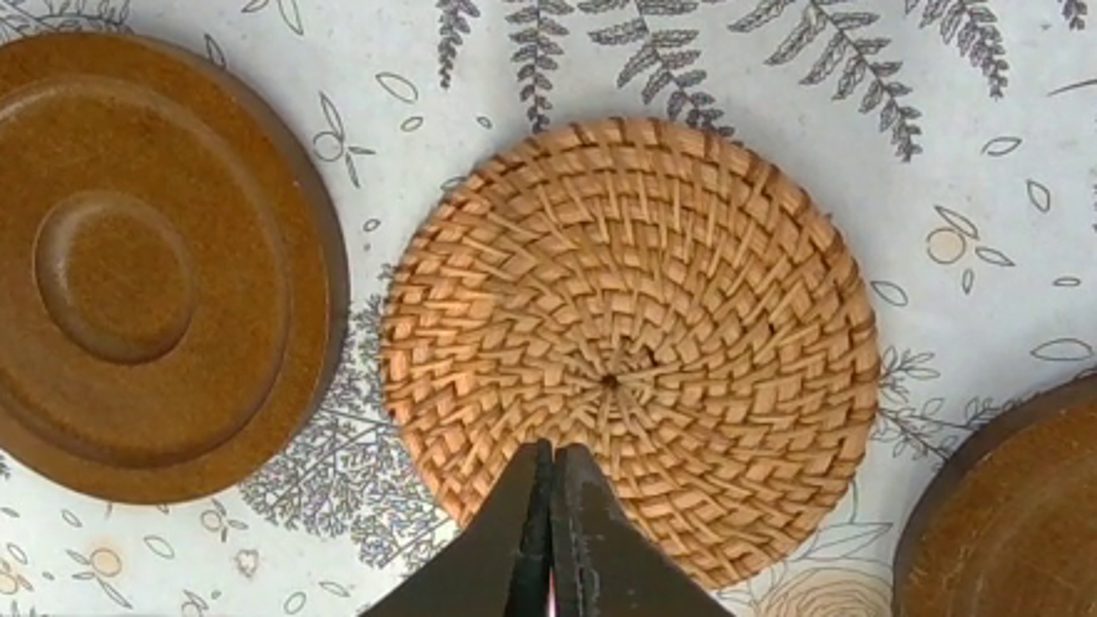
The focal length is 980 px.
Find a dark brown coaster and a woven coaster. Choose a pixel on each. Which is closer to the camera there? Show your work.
Dark brown coaster: pixel (120, 252), depth ≈ 22.4 cm
Woven coaster: pixel (625, 289), depth ≈ 20.3 cm
Depths: 20.3 < 22.4
Closer: woven coaster
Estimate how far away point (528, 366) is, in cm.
21.1
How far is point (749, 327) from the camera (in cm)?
20.0
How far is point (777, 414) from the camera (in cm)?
20.3
